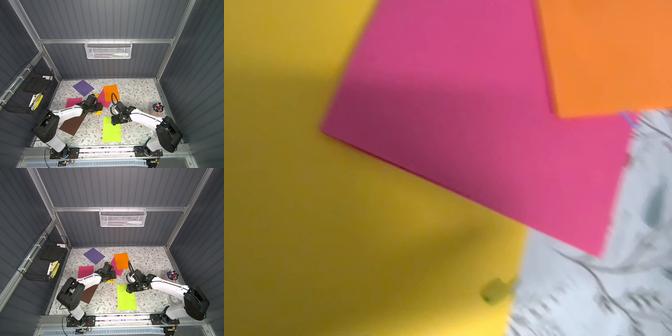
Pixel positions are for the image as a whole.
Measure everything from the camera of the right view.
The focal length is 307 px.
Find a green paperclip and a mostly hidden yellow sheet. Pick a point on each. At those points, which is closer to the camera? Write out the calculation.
Green paperclip: at (496, 290), depth ≈ 14.5 cm
Mostly hidden yellow sheet: at (262, 215), depth ≈ 11.6 cm
Compare the depths: 11.6 < 14.5
Answer: mostly hidden yellow sheet
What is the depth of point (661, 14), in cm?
19.5
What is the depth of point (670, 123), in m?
0.19
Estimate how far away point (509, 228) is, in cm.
15.0
